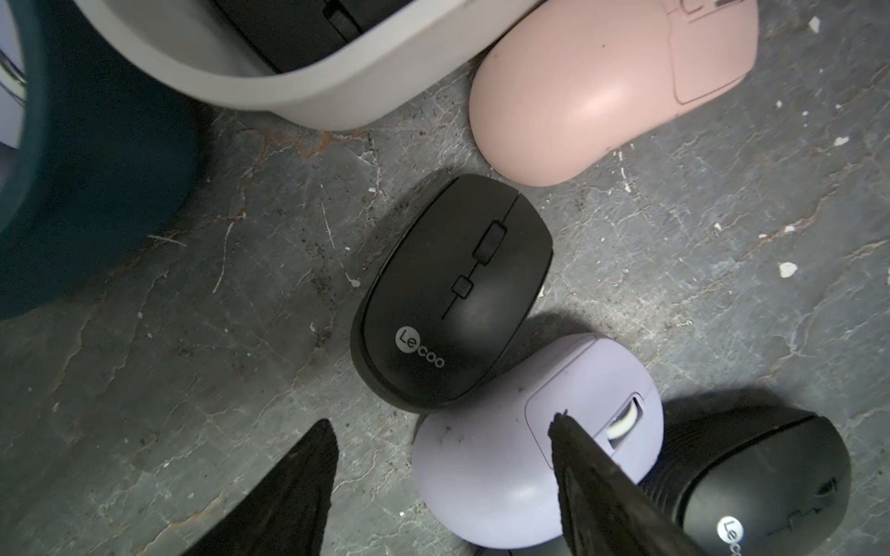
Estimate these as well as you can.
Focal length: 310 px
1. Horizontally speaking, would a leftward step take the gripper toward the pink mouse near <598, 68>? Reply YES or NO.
NO
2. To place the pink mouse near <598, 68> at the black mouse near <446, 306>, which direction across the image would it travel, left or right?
Left
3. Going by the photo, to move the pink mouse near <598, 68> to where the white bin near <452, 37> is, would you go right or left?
Left
